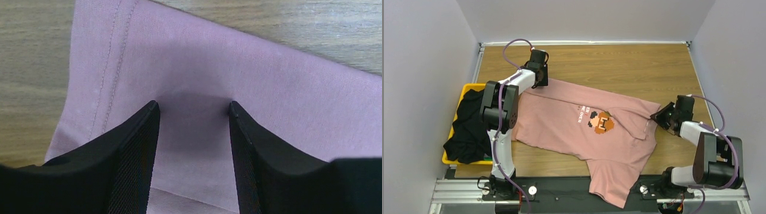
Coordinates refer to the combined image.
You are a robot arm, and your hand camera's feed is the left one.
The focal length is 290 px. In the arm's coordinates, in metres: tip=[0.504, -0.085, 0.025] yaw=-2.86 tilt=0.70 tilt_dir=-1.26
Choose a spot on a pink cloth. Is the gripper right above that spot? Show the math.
Pink cloth: pixel (276, 82)
Spot straight below the gripper: (192, 105)
Offset right in the image ≈ 0.043 m
Offset up in the image ≈ 0.012 m
Image right, in the arm's axes = (cos(yaw), sin(yaw)) = (cos(-2.86), sin(-2.86)) = (-0.961, -0.278)
Image up, in the arm's axes = (-sin(yaw), cos(yaw)) = (0.278, -0.961)
Move = offset right × image right + offset up × image up = 0.043 × (-0.961, -0.278) + 0.012 × (0.278, -0.961) = (-0.038, -0.023) m
Target = tip + move = (0.504, -0.085) + (-0.038, -0.023) = (0.466, -0.108) m
Distance to move = √((-0.038)² + (-0.023)²) = 0.044 m
Lined up (within 0.02 m)? 0.044 ≥ 0.02, so no
